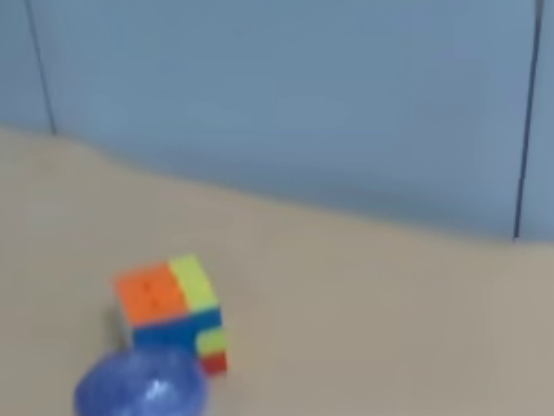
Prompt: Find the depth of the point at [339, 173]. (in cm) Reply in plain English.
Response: The camera sees the point at [339, 173] at a depth of 84.7 centimeters.

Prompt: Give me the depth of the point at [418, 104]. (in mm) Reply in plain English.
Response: The point at [418, 104] appears at a camera distance of 784 millimeters.

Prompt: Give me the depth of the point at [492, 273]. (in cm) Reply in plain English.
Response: The distance between the lens and the point at [492, 273] is 76.6 centimeters.

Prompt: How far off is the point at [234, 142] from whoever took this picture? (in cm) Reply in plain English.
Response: In camera coordinates, the point at [234, 142] has a depth of 87.8 centimeters.

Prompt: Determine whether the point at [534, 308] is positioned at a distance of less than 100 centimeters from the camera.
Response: Yep.

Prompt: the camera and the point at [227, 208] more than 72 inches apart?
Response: Nope.

